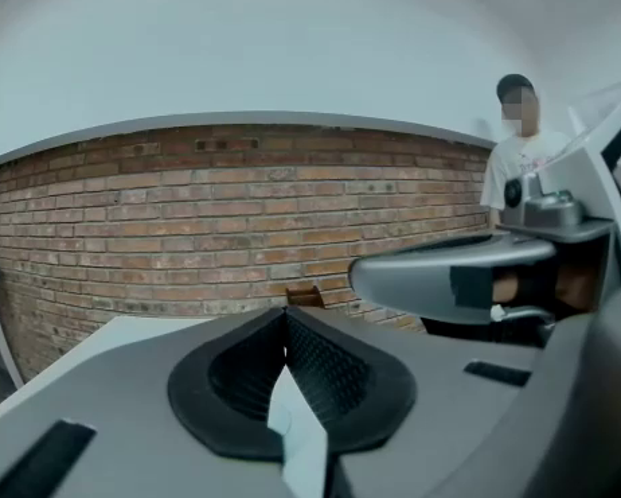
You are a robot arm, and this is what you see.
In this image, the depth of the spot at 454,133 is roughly 71 centimeters.
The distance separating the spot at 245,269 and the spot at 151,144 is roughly 57 centimeters.
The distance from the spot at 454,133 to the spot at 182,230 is 117 centimeters.
